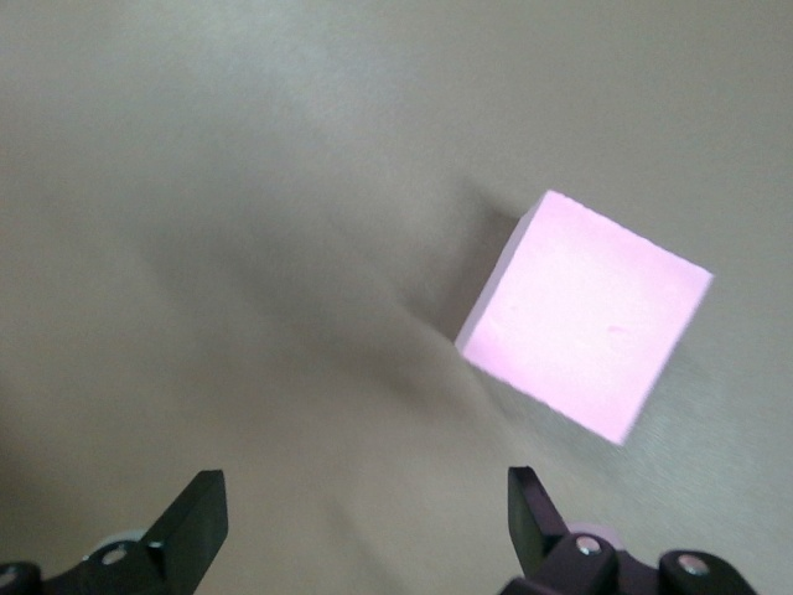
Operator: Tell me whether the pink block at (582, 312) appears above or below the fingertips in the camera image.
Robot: above
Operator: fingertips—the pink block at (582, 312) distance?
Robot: 9.0 centimetres
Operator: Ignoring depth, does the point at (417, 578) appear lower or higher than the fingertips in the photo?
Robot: lower
